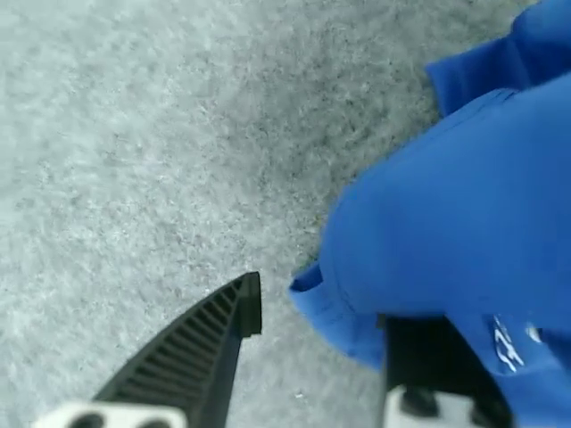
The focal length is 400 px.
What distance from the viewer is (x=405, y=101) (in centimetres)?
19.3

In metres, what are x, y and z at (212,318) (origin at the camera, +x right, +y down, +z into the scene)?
(-0.019, 0.028, 0.107)

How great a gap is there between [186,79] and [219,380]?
158 mm

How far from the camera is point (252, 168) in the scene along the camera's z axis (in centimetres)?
20.2

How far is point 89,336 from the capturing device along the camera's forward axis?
0.696 feet

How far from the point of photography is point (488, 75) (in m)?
0.179

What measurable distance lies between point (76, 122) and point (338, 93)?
5.38 inches

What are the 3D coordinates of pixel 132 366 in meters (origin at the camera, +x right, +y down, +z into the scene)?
(-0.033, 0.033, 0.089)

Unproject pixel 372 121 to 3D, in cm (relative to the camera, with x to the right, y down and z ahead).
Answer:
(4.3, -4.5, 19.5)

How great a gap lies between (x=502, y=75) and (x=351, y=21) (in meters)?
0.073

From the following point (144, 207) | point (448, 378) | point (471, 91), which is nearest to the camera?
point (448, 378)

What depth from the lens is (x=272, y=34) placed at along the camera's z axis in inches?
7.86

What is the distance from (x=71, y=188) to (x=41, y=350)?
88mm

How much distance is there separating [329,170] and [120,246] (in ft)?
0.375

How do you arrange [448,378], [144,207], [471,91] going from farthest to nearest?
[144,207]
[471,91]
[448,378]

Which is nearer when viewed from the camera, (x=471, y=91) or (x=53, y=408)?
(x=471, y=91)

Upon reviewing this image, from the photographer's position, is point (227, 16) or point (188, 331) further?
point (227, 16)

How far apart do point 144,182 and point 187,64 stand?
6.4 centimetres

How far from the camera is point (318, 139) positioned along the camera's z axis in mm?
198

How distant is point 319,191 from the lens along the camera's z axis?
198 mm

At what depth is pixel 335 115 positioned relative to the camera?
19.7 centimetres

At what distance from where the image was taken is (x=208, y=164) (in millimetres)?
204

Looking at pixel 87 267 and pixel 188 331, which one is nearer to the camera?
pixel 188 331
